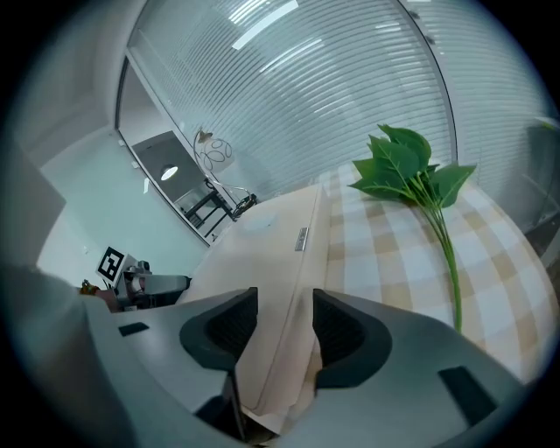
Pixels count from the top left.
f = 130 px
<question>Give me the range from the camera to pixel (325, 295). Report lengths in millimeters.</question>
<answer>83 millimeters</answer>
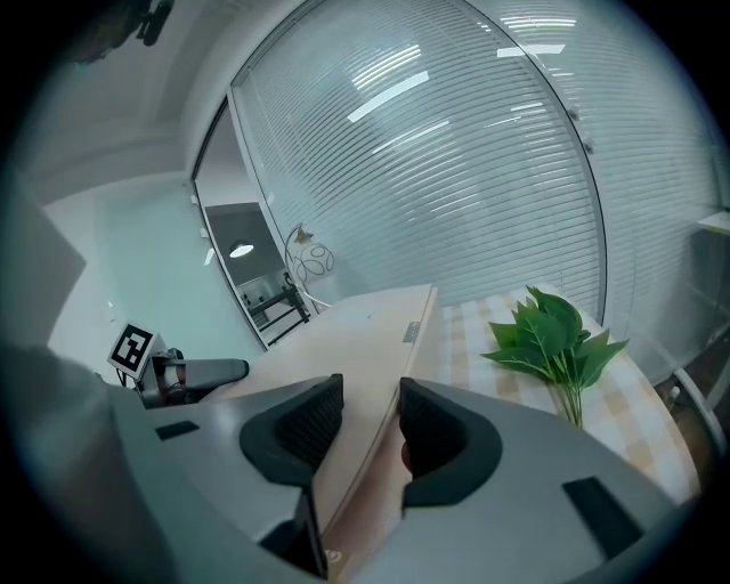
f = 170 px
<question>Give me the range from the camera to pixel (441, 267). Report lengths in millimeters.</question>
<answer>499 millimeters</answer>
